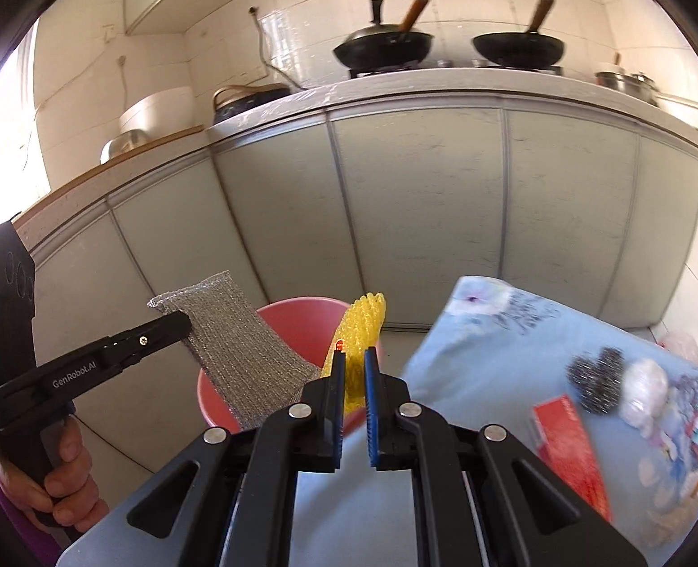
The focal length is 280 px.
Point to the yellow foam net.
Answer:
[361,321]

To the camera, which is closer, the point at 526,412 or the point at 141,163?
the point at 526,412

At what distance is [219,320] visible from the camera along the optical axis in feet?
0.637

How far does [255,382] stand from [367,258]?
0.618 meters

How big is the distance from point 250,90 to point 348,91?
43.0cm

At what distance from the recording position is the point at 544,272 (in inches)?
24.43

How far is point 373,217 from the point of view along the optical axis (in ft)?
2.274

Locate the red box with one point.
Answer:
[570,451]

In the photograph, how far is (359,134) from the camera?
1.870 feet

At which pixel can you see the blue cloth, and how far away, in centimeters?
(477, 348), 26.2 centimeters

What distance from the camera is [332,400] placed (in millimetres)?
82

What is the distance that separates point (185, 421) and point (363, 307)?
29.46 inches

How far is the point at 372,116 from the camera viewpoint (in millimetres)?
536

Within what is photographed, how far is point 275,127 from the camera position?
23.92 inches

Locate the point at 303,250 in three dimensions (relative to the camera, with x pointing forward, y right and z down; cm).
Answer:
(82.0, -13.6, -10.0)

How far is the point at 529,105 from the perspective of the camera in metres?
0.403

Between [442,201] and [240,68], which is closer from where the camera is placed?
[442,201]

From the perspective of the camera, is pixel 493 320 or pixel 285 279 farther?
pixel 285 279

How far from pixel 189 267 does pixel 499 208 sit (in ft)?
2.646

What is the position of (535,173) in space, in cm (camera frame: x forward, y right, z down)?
(48.9, 42.3, -25.2)
